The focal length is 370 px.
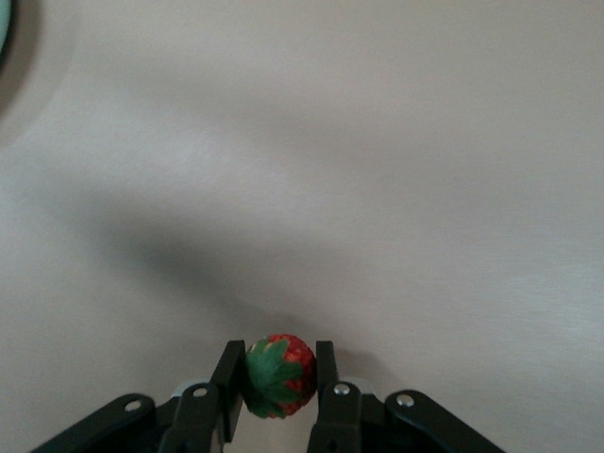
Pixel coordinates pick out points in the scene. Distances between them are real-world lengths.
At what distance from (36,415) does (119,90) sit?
0.722 feet

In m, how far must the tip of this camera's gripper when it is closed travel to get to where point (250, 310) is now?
0.051

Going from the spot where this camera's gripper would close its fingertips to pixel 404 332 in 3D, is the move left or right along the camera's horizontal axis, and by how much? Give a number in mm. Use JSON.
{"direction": "right", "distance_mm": 62}

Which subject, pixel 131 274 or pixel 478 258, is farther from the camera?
pixel 131 274

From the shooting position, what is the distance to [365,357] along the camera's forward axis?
0.626 feet

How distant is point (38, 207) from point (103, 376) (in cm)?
12.8

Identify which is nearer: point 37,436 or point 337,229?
point 337,229

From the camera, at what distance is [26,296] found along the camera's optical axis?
24.6 centimetres

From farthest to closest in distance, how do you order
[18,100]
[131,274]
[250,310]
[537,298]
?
[18,100], [131,274], [250,310], [537,298]

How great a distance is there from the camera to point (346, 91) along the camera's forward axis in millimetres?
214

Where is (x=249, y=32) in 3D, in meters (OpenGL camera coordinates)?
(-0.035, 0.126, -0.235)

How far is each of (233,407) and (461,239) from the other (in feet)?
0.441

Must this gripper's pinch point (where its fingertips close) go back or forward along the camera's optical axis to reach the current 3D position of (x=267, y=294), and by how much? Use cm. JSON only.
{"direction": "forward", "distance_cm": 4.4}

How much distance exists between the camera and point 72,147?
0.256 metres

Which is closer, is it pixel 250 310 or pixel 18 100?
pixel 250 310

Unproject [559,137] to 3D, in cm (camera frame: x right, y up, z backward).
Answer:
(12.9, 4.6, -18.3)

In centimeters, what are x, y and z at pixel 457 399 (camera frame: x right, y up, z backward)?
(7.5, -8.4, -17.7)

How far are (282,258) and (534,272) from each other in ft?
0.424

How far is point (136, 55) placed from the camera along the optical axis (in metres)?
0.254

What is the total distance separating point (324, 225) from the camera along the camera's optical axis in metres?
0.206

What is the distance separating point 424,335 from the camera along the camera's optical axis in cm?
18.5

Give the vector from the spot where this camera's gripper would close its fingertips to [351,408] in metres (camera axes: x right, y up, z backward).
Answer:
(0.025, 0.007, 0.057)

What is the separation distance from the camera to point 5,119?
0.273 metres

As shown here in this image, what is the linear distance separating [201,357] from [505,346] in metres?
0.163

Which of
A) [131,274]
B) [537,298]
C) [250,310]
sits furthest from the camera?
[131,274]

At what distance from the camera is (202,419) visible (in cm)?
10.0

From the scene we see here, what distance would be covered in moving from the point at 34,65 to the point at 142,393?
25.3 centimetres
